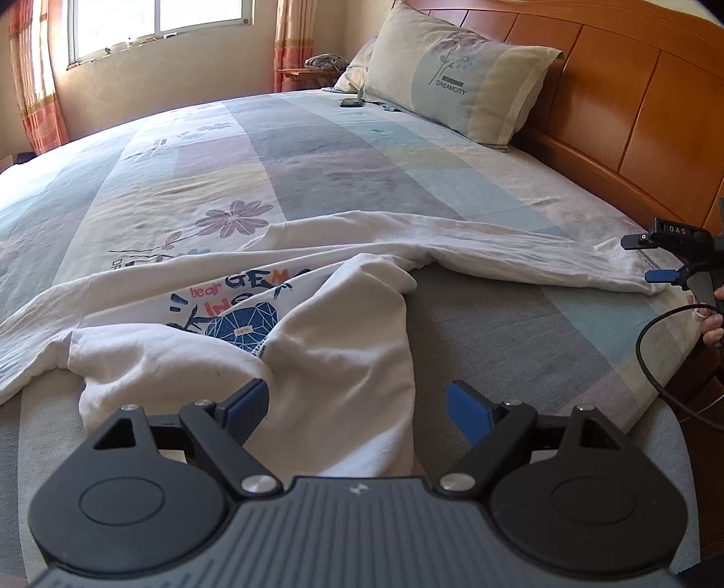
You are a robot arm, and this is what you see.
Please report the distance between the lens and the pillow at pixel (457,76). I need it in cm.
~73.6 centimetres
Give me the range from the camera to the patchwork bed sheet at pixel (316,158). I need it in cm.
~59.5 centimetres
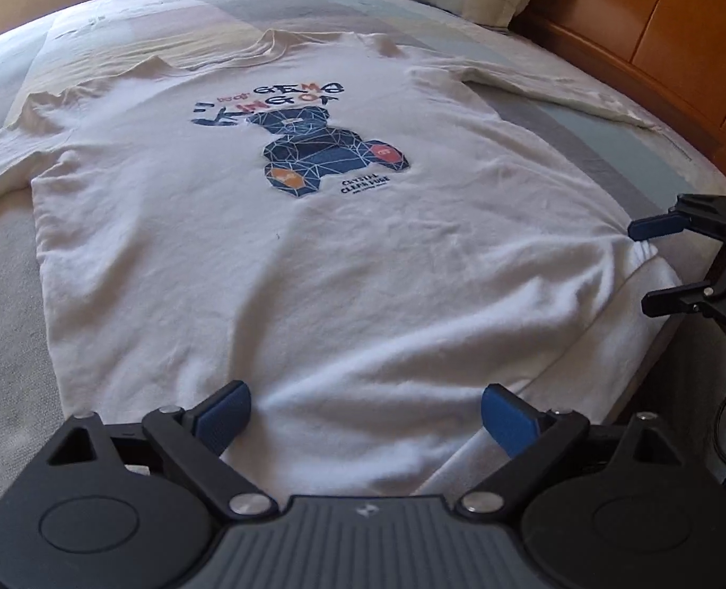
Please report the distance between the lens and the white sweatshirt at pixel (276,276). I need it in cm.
~18.7 centimetres
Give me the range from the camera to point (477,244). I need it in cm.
~22.5 centimetres
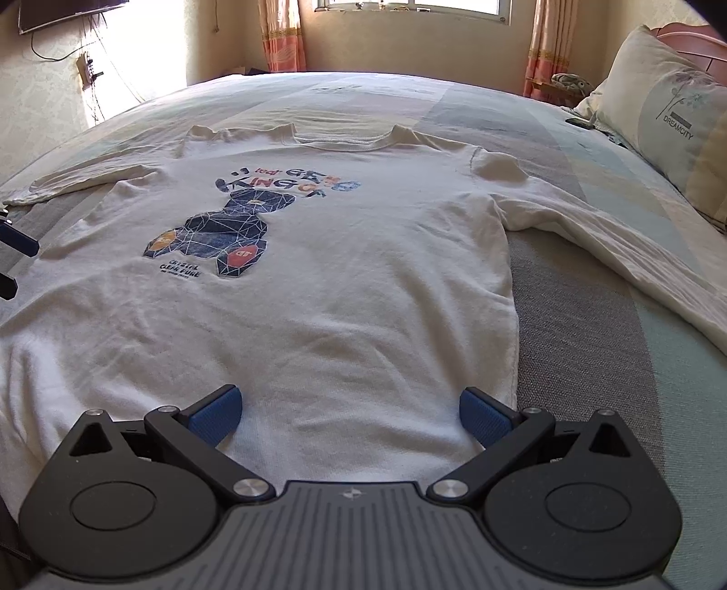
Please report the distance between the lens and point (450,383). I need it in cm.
~14.8 centimetres
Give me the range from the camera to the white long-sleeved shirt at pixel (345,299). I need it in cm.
~18.6 centimetres
